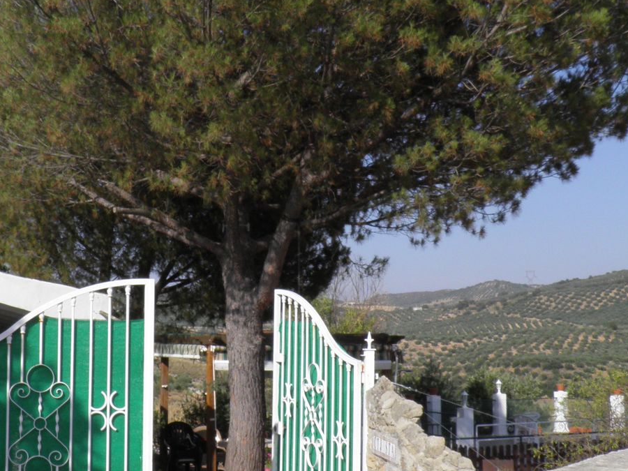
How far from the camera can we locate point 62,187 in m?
12.4

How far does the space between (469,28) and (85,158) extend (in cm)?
446

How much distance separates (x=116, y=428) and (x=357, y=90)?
528cm

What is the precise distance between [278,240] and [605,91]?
400 cm

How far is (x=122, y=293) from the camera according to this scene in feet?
52.7

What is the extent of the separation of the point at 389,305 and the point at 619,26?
53.6 meters

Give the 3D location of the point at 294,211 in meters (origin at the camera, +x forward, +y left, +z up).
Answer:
(12.04, 0.23, 0.28)

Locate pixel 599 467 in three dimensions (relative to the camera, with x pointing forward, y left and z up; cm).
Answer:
(630, -164, -135)

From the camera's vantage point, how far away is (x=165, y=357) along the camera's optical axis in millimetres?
14513

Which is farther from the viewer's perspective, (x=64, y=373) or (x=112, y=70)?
(x=112, y=70)

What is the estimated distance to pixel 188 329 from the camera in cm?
1833

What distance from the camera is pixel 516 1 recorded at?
10.6m

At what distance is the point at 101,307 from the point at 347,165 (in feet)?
10.9

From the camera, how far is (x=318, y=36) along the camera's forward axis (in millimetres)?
10741

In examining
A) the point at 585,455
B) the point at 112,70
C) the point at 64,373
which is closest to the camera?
the point at 64,373

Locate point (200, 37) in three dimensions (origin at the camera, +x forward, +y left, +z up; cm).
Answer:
(1033, 114, 200)

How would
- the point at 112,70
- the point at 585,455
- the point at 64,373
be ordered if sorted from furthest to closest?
the point at 585,455 → the point at 112,70 → the point at 64,373

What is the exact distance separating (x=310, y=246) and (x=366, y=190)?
2.54m

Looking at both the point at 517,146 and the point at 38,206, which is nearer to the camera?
the point at 517,146

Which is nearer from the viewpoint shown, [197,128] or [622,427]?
[197,128]

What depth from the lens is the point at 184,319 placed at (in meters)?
16.1

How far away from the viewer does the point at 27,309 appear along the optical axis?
39.2 feet

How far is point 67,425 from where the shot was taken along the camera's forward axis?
7.27 metres
